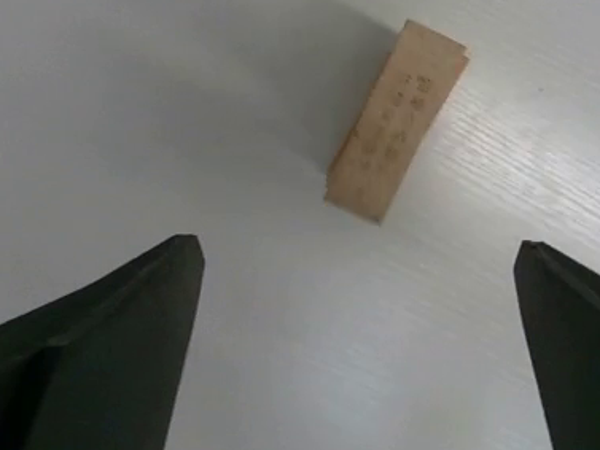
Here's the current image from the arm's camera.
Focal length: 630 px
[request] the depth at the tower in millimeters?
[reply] 269
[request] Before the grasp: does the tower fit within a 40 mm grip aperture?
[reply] Yes.
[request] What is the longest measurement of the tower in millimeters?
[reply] 85
